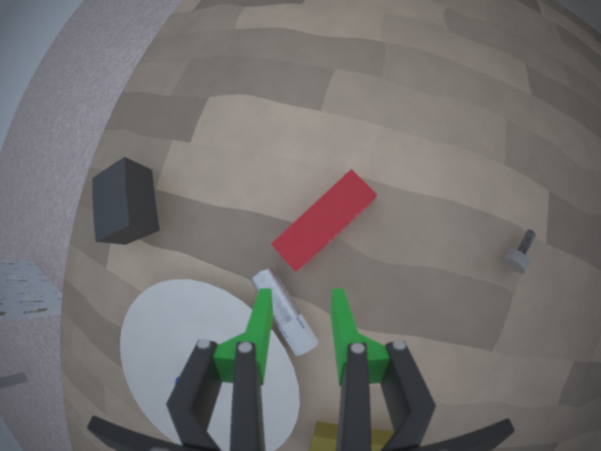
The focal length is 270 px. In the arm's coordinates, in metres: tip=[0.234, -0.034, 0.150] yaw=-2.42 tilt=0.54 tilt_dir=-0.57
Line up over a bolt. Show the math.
Bolt: pixel (518, 257)
Where the gripper would land: (319, 284)
Error right in the picture ≈ 0.165 m
Error up in the picture ≈ 0.017 m
Picture right, in the arm's axes = (cos(yaw), sin(yaw)) = (cos(-2.42), sin(-2.42)) = (-0.751, -0.661)
Picture up, in the arm's axes = (-sin(yaw), cos(yaw)) = (0.661, -0.751)
Move = error right * picture right + error up * picture up = 0.165 * (-0.751, -0.661) + 0.017 * (0.661, -0.751) = (-0.113, -0.122) m
Target = tip + move = (0.234, -0.034) + (-0.113, -0.122) = (0.121, -0.156) m
Distance to move = sqrt((-0.113)^2 + (-0.122)^2) = 0.166 m
Already lined up (within 0.02 m)? 0.166 >= 0.02, so no
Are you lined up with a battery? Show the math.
Battery: pixel (286, 312)
Where the gripper would land: (319, 284)
Error right in the picture ≈ -0.021 m
Error up in the picture ≈ -0.020 m
Picture right, in the arm's axes = (cos(yaw), sin(yaw)) = (cos(-2.42), sin(-2.42)) = (-0.751, -0.661)
Picture up, in the arm's axes = (-sin(yaw), cos(yaw)) = (0.661, -0.751)
Move = error right * picture right + error up * picture up = -0.021 * (-0.751, -0.661) + (-0.020) * (0.661, -0.751) = (0.003, 0.029) m
Target = tip + move = (0.234, -0.034) + (0.003, 0.029) = (0.237, -0.005) m
Distance to move = sqrt(0.003^2 + 0.029^2) = 0.029 m
Lined up (within 0.02 m)? 0.029 >= 0.02, so no
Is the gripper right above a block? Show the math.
Block: pixel (324, 220)
Where the gripper would land: (319, 284)
Error right in the picture ≈ 0.006 m
Error up in the picture ≈ 0.048 m
Picture right, in the arm's axes = (cos(yaw), sin(yaw)) = (cos(-2.42), sin(-2.42)) = (-0.751, -0.661)
Picture up, in the arm's axes = (-sin(yaw), cos(yaw)) = (0.661, -0.751)
Move = error right * picture right + error up * picture up = 0.006 * (-0.751, -0.661) + 0.048 * (0.661, -0.751) = (0.027, -0.040) m
Target = tip + move = (0.234, -0.034) + (0.027, -0.040) = (0.261, -0.074) m
Distance to move = sqrt(0.027^2 + (-0.040)^2) = 0.048 m
Lined up (within 0.02 m)? 0.048 >= 0.02, so no
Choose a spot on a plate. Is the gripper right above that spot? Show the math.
Plate: pixel (170, 342)
Where the gripper would land: (319, 284)
Error right in the picture ≈ -0.141 m
Error up in the picture ≈ -0.066 m
Picture right, in the arm's axes = (cos(yaw), sin(yaw)) = (cos(-2.42), sin(-2.42)) = (-0.751, -0.661)
Picture up, in the arm's axes = (-sin(yaw), cos(yaw)) = (0.661, -0.751)
Move = error right * picture right + error up * picture up = -0.141 * (-0.751, -0.661) + (-0.066) * (0.661, -0.751) = (0.062, 0.143) m
Target = tip + move = (0.234, -0.034) + (0.062, 0.143) = (0.296, 0.109) m
Distance to move = sqrt(0.062^2 + 0.143^2) = 0.156 m
Lined up (within 0.02 m)? 0.156 >= 0.02, so no
